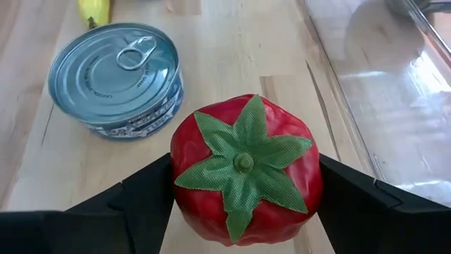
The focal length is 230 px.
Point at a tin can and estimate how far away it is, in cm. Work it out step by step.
Location: (116, 81)
Edges: (48, 81), (182, 81)
Size in the image = 182 − 48 = 134 px
True size ≈ 8.6 cm
Distance from the camera = focal length × true size ÷ size in the image = 230 × 8.6 ÷ 134 = 14.8 cm
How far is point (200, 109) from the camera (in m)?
0.09
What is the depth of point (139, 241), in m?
0.07
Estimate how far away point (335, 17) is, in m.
0.23
